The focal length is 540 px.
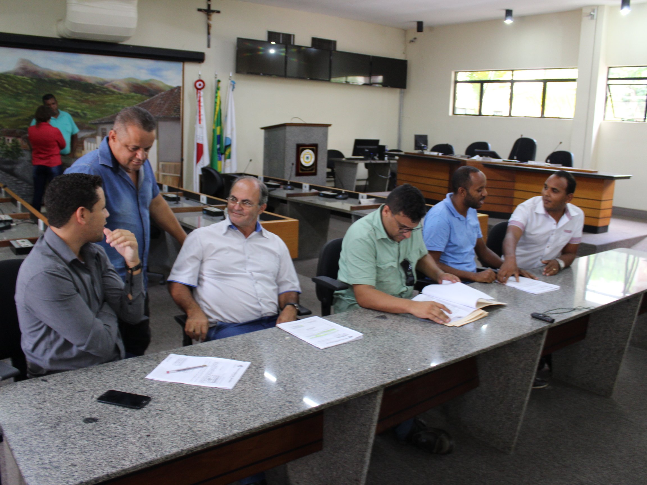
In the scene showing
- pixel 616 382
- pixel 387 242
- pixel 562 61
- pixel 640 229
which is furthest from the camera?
pixel 562 61

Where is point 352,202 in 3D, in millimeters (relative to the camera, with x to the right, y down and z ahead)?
(276, -377, 5103)

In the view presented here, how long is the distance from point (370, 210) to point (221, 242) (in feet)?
8.11

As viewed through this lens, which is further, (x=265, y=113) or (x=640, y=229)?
(x=265, y=113)

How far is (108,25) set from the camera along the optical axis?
23.5 feet

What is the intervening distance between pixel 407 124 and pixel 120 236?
10260mm

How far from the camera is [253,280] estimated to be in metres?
2.42

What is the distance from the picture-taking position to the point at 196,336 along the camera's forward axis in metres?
2.18

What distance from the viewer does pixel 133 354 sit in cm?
208

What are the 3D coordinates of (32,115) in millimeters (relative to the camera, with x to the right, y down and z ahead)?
(-4046, -1767, 7515)

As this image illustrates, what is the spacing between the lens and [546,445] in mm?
2478

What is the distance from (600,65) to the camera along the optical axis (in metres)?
8.32

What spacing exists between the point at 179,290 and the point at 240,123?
7.50 meters

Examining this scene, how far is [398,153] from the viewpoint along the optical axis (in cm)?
896

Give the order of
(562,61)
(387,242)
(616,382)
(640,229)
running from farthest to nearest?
(562,61)
(640,229)
(616,382)
(387,242)

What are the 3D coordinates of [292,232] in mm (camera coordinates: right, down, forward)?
(-223, -74, 3910)

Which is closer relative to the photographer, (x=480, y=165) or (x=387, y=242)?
(x=387, y=242)

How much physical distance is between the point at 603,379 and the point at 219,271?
2.19 meters

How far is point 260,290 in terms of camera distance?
2.42 metres

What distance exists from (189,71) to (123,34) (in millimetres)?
1379

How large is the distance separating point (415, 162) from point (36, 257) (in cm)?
764

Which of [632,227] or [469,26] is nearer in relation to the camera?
[632,227]

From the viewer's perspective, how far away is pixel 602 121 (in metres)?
8.61
